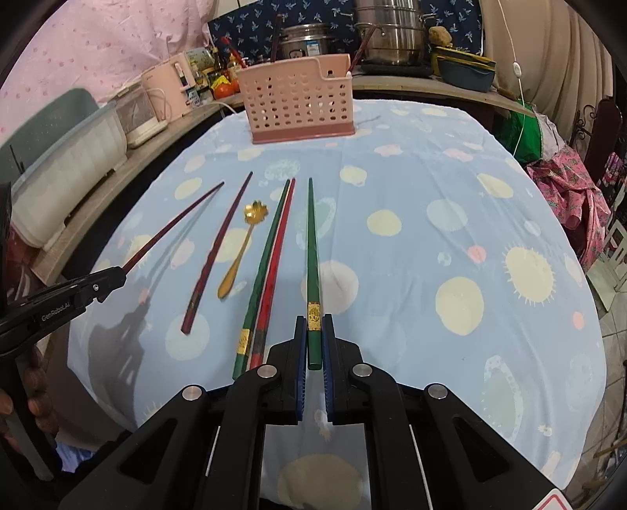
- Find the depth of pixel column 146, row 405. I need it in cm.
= 14.0
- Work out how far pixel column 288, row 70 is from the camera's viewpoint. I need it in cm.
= 28.1
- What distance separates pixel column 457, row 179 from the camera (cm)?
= 25.3
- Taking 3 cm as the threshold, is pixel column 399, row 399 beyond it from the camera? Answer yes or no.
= yes
